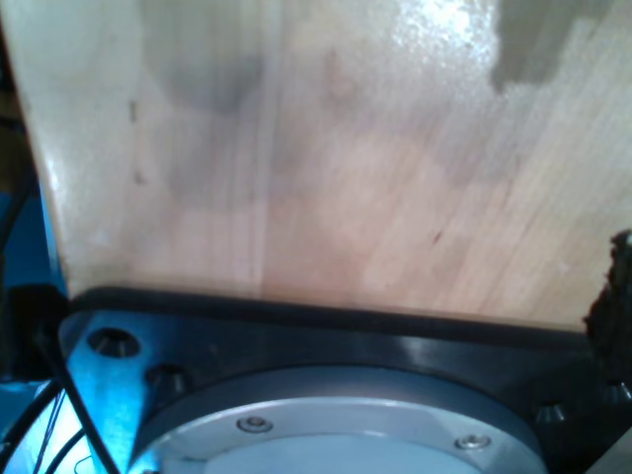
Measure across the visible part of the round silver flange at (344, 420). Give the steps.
Real size ≈ 9.2 cm
Edges: (151, 420), (520, 420)
Apparent size = 520 − 151 = 369 px
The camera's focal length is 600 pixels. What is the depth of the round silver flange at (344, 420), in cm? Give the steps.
Depth = focal length × real size ÷ apparent size = 600 × 9.2 ÷ 369 = 15.0 cm
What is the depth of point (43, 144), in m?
0.108
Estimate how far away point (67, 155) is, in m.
0.110
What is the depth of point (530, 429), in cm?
15.8
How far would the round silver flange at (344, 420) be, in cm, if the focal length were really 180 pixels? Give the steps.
Depth = focal length × real size ÷ apparent size = 180 × 9.2 ÷ 369 = 4.5 cm
